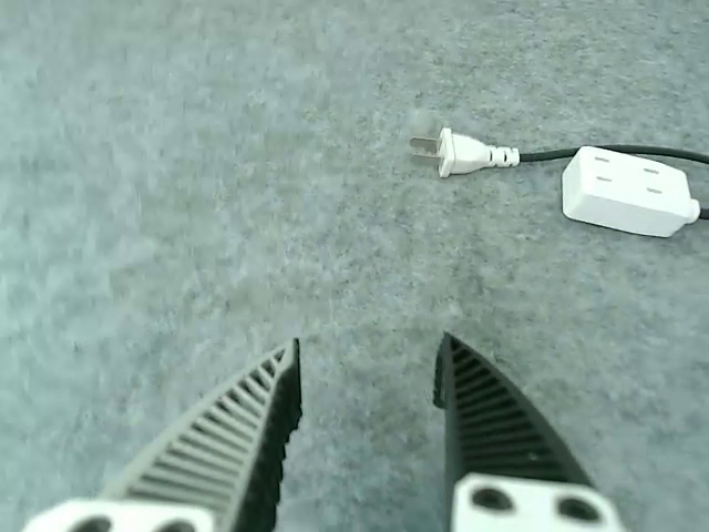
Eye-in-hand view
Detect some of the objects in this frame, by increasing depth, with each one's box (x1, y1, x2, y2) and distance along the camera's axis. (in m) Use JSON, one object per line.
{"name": "white power plug", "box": [563, 146, 700, 237], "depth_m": 0.210}
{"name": "white power strip", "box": [411, 127, 709, 237], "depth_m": 0.210}
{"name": "white power plug", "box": [410, 127, 520, 178], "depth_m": 0.234}

